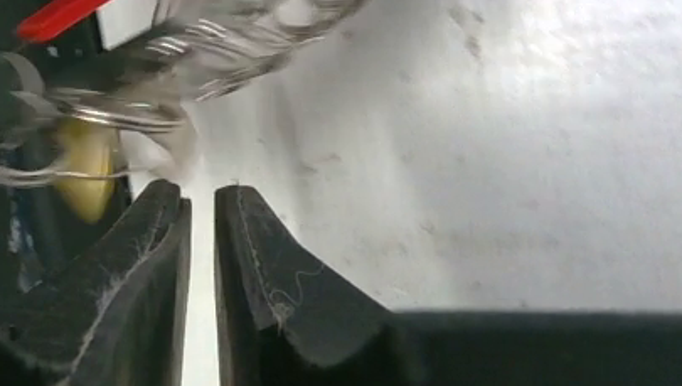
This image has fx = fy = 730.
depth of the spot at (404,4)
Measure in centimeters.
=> 19
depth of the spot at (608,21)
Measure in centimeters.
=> 17
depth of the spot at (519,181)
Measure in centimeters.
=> 19
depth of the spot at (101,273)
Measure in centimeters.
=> 9
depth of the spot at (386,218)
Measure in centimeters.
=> 21
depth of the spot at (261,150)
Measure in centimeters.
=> 22
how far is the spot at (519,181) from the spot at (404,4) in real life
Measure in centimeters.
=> 5
